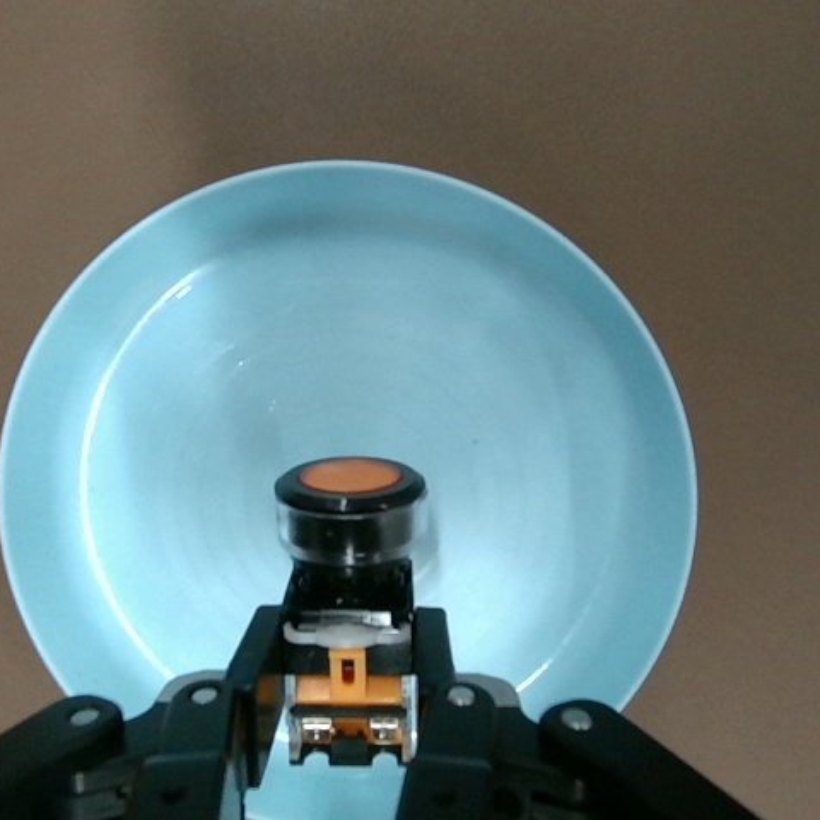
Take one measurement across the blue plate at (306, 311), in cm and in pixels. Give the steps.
True size ≈ 17.9 cm
Edge pixels: (4, 437), (689, 440)
Size in pixels = √((689 - 4)² + (440 - 437)²) = 685 px
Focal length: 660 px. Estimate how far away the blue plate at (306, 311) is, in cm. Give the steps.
Distance = focal length × true size / size in pixels = 660 × 17.9 / 685 = 17.2 cm
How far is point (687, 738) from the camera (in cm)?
20.5
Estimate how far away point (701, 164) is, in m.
0.177
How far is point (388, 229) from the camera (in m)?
0.172
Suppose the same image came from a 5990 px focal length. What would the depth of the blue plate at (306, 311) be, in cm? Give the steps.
Distance = focal length × true size / size in pixels = 5990 × 17.9 / 685 = 156.5 cm
